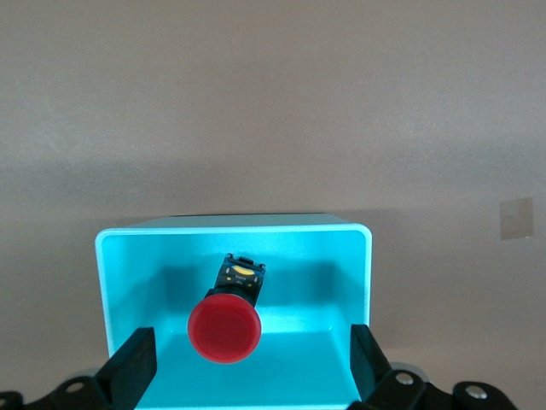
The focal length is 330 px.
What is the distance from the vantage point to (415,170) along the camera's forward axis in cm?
23.3

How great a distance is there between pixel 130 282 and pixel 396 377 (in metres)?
0.157

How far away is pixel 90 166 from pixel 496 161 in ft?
0.945

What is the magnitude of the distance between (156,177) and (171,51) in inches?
3.36

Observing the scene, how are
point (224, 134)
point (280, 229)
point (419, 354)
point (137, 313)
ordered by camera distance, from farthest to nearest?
point (419, 354), point (224, 134), point (137, 313), point (280, 229)

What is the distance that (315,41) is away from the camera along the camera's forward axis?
0.717 feet

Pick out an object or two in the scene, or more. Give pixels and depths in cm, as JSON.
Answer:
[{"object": "red button", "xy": [223, 328], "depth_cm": 17.0}, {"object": "cyan bin", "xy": [234, 229], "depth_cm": 17.4}]

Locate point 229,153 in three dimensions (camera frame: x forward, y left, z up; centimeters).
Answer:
(23.1, 3.3, 3.9)

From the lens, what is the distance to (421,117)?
227 mm

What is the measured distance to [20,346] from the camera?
10.07 inches

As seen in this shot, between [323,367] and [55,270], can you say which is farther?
[55,270]

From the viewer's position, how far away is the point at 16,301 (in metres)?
0.250

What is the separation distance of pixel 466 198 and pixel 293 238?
12.7 centimetres

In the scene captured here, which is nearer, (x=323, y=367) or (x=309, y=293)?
(x=323, y=367)

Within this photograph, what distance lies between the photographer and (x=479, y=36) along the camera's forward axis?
0.217m

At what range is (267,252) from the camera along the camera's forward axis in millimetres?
242

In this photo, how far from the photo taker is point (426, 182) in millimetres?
234

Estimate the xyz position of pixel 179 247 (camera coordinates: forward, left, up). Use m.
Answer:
(0.241, 0.070, -0.028)
